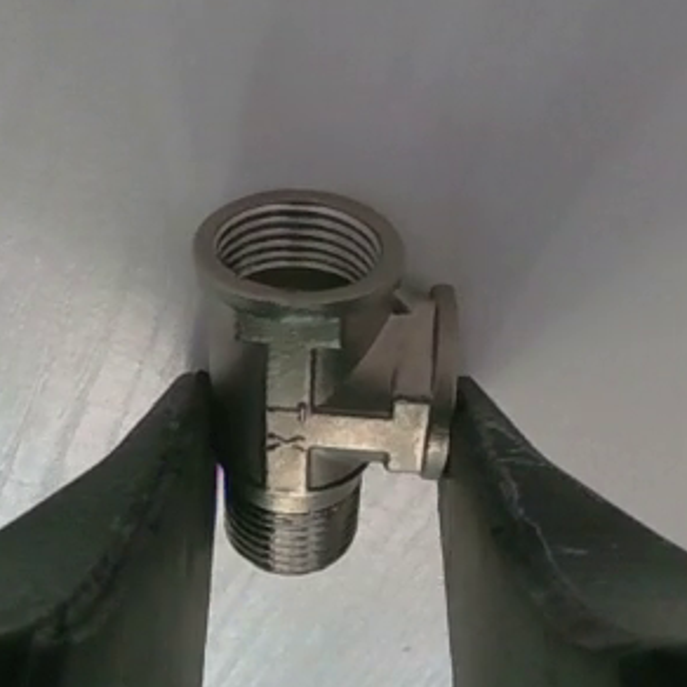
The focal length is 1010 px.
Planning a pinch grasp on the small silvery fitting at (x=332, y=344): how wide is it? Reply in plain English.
To fit around the small silvery fitting at (x=332, y=344), the fingers should spread 1.2 inches.
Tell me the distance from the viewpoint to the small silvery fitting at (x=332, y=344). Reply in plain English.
The small silvery fitting at (x=332, y=344) is at a depth of 4.9 inches.
